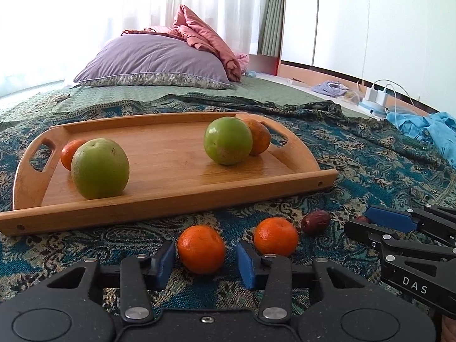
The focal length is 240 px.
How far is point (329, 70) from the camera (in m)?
1.185
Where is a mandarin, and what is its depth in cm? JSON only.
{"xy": [201, 253], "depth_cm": 14.7}
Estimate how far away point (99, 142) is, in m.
0.191
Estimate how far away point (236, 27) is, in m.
1.500
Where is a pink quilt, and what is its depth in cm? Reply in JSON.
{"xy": [208, 37], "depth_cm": 98.4}
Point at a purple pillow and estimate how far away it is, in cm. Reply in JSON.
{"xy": [152, 64], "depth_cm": 84.8}
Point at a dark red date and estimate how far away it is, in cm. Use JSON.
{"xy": [315, 222], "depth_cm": 19.3}
